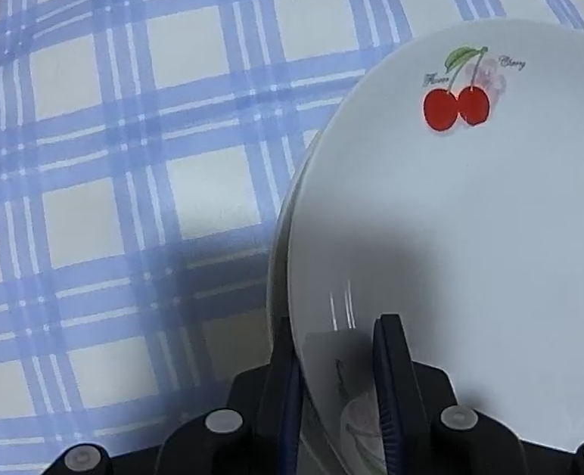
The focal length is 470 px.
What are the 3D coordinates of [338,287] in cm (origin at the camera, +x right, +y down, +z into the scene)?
(1.2, 1.3, 12.2)

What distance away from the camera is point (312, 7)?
6.54 inches

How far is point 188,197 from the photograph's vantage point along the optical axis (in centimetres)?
16.1

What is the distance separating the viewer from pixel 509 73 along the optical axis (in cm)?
14.3

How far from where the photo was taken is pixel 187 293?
0.157m

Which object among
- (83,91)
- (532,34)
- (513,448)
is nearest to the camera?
(513,448)

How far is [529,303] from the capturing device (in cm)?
14.3

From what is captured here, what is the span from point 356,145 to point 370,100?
0.048 feet

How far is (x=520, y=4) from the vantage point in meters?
0.176

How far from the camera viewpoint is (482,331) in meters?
0.139

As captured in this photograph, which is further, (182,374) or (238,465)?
(182,374)

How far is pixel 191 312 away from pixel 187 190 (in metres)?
0.042

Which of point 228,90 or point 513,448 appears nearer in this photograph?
point 513,448

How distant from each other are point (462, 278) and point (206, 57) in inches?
4.75

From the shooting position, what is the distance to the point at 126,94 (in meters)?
0.162

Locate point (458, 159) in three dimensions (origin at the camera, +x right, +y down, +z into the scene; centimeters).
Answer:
(5.5, -2.6, 14.6)

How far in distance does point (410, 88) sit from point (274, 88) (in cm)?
5.3

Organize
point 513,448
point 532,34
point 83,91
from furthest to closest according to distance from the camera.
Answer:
point 83,91, point 532,34, point 513,448

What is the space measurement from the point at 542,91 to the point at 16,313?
0.686 feet

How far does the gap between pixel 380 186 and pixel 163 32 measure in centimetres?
10.3

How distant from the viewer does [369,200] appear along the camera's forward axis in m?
0.133

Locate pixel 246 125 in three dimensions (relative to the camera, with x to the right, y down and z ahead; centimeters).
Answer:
(-1.7, -4.0, 16.4)

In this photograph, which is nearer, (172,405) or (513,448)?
(513,448)
